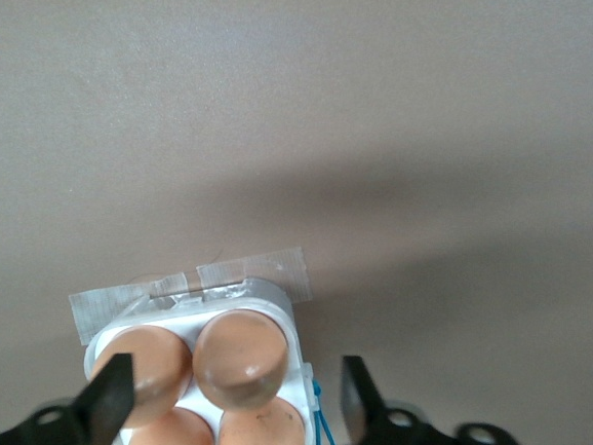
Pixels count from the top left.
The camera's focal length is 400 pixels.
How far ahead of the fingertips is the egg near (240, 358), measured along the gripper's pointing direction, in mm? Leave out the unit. 6
